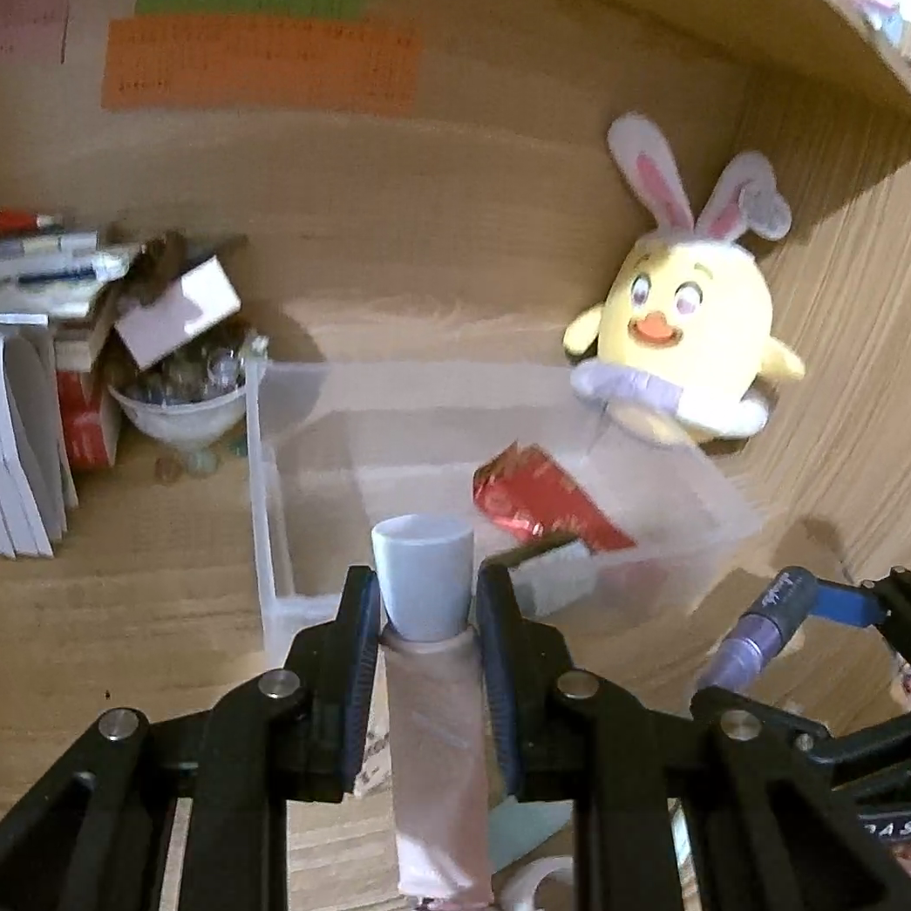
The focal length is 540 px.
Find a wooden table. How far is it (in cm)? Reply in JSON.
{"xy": [99, 626], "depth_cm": 21.9}
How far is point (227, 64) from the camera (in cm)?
25.4
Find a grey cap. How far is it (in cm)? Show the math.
Pixel: (422, 582)
Opposite edges: (378, 578), (473, 578)
Size in the image = 473 − 378 = 95 px
Real size ≈ 2.1 cm
Depth = focal length × real size ÷ size in the image = 540 × 2.1 ÷ 95 = 11.9 cm
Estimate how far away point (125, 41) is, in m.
0.216
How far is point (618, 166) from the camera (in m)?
0.393
